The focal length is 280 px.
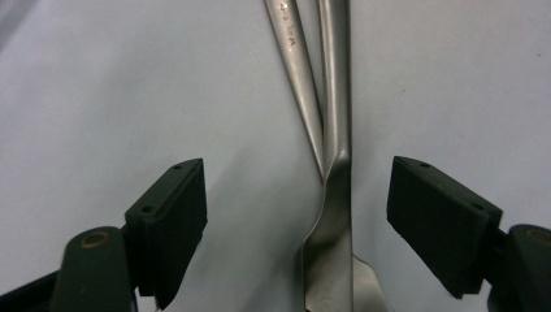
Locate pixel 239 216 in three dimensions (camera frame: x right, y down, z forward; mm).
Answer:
(-16, 26, 124)

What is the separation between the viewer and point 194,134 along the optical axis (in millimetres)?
123

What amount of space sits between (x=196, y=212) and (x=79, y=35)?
0.329 ft

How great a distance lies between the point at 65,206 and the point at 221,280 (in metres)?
0.08

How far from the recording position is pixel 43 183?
12.2cm

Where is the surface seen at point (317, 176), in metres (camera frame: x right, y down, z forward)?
(0.019, 0.009, 0.124)

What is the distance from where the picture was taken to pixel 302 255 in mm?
118

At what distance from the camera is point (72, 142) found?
12.2cm

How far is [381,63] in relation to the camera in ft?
0.41

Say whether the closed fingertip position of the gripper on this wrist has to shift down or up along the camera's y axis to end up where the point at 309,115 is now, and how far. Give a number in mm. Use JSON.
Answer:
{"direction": "up", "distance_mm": 25}

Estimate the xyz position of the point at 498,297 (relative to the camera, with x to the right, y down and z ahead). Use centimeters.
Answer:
(4.9, 3.1, 6.1)

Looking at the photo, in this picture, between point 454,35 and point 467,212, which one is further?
point 454,35

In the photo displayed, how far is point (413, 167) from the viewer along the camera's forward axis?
0.281 feet

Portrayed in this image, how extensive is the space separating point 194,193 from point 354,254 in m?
0.08

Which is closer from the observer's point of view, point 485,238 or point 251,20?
point 485,238

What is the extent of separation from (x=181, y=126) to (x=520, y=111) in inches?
5.95

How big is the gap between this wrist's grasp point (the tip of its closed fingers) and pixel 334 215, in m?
0.02

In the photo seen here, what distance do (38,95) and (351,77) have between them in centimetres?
13.7

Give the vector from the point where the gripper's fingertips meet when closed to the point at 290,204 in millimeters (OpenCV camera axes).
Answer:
(-3, 14, 11)

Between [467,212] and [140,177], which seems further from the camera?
[140,177]

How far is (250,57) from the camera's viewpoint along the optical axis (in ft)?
0.41

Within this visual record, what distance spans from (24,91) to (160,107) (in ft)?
0.20

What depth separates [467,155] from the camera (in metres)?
0.12

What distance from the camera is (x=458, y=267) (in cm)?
7.0

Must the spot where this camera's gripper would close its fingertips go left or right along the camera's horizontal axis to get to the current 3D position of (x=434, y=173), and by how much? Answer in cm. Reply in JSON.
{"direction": "right", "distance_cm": 3.7}
